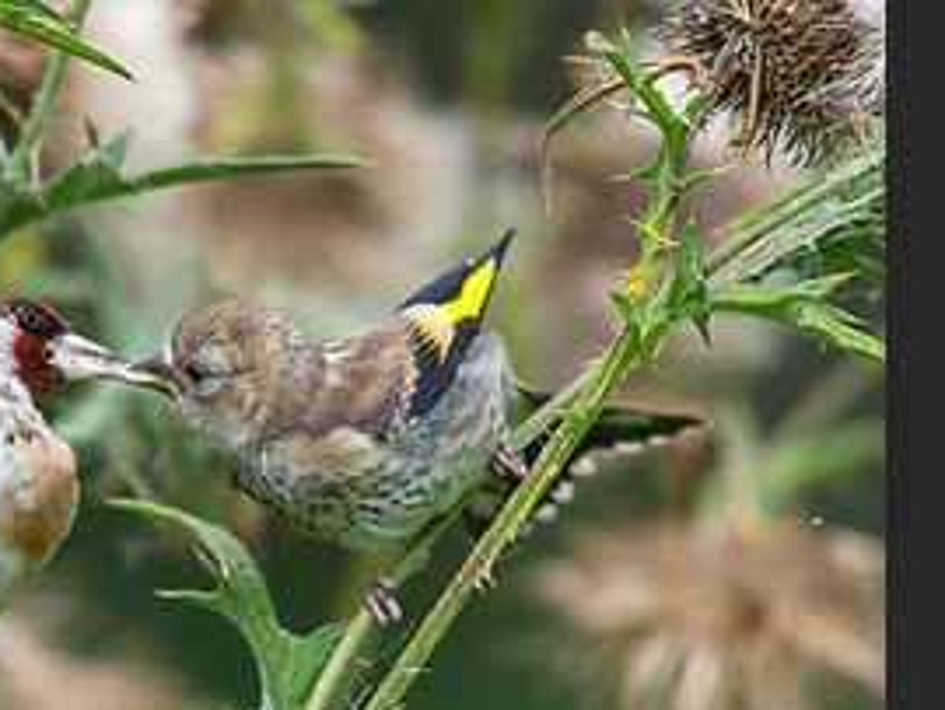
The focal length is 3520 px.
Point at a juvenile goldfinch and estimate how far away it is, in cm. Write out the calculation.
Location: (372, 414)
Opposite edges: (134, 365), (694, 421)
Size in pixels = √((694 − 134)² + (421 − 365)²) = 563 px
Physical size ≈ 10.3 cm
Depth = focal length × physical size / size in pixels = 3520 × 10.3 / 563 = 64.4 cm
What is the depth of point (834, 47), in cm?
56.5
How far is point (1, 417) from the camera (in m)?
0.629
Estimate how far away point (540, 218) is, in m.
0.860
